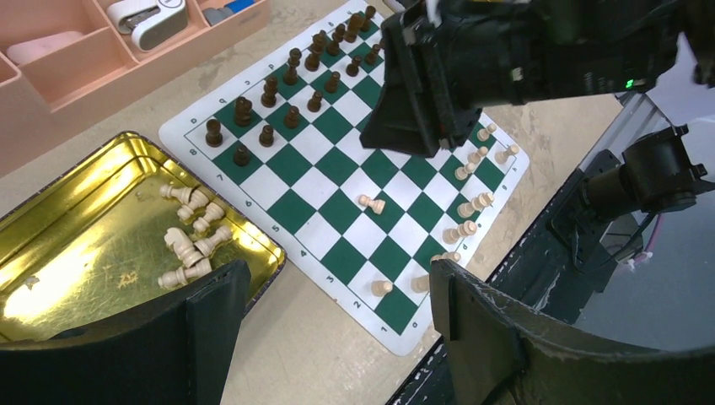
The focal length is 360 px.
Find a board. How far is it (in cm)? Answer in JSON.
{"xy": [306, 176], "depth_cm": 38.7}
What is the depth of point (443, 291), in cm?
13.4
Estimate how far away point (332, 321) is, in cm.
35.0
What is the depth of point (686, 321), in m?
0.50
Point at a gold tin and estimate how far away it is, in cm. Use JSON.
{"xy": [85, 253], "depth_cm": 29.8}
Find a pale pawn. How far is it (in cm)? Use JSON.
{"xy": [222, 236], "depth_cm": 32.4}
